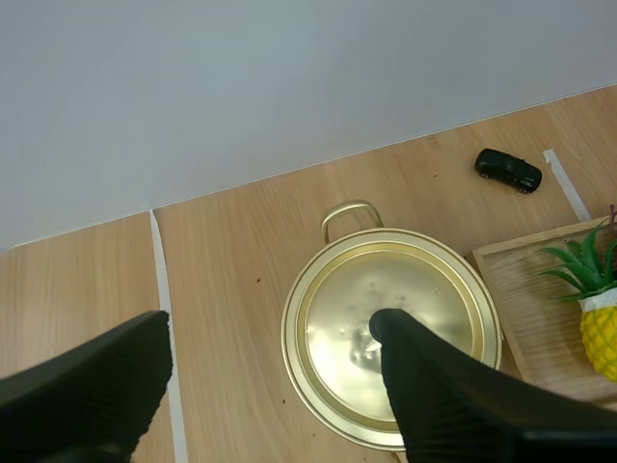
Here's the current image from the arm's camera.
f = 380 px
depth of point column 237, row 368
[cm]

Point column 237, row 368 lies at roughly 37.3 centimetres from the camera.

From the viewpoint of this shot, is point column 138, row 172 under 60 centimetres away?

Yes.

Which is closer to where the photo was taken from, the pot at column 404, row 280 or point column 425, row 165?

Depth-wise, of the pot at column 404, row 280 and point column 425, row 165, the nearer is the pot at column 404, row 280.

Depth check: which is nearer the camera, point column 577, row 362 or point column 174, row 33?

Between point column 577, row 362 and point column 174, row 33, the one closer to the camera is point column 174, row 33.

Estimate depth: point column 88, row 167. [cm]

By my estimate, point column 88, row 167 is 34.7 centimetres from the camera.

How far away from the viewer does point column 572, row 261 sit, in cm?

The range from the camera to point column 572, row 261 is 32.2 centimetres.

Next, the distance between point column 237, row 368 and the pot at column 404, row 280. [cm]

The actual distance between point column 237, row 368 and the pot at column 404, row 280 is close to 19.0 centimetres.

